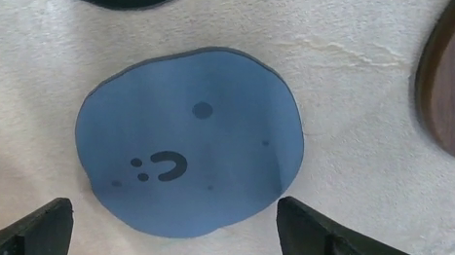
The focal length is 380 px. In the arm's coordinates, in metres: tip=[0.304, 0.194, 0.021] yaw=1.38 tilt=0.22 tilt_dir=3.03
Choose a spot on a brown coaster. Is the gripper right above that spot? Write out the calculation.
Brown coaster: at (448, 83)
Going straight down, the gripper lands at: (174, 190)
Error right in the image ≈ 0.085 m
Error up in the image ≈ 0.052 m
Image right, in the arm's axes = (cos(yaw), sin(yaw)) = (cos(1.38), sin(1.38)) = (0.190, 0.982)
Image up, in the arm's axes = (-sin(yaw), cos(yaw)) = (-0.982, 0.190)
Move = error right × image right + error up × image up = 0.085 × (0.190, 0.982) + 0.052 × (-0.982, 0.190) = (-0.035, 0.093) m
New position = tip + move = (0.304, 0.194) + (-0.035, 0.093) = (0.269, 0.287) m
Length of the move = √((-0.035)² + 0.093²) = 0.099 m
Lined up (within 0.02 m)? 0.099 ≥ 0.02, so no
